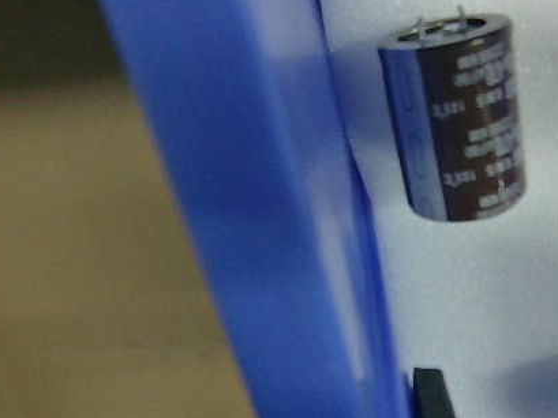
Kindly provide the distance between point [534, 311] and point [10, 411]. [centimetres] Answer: 29.0 cm.
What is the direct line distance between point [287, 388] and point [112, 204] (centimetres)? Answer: 23.3 cm.
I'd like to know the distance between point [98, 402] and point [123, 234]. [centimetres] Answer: 10.7 cm.
